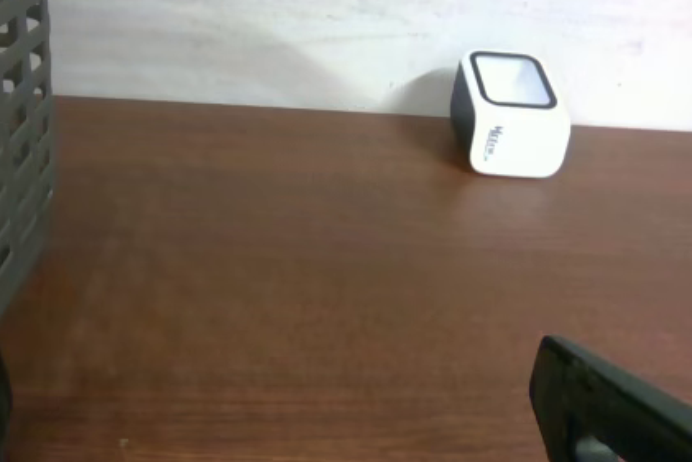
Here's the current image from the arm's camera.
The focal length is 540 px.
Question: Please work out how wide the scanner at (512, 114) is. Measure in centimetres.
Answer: 11.1

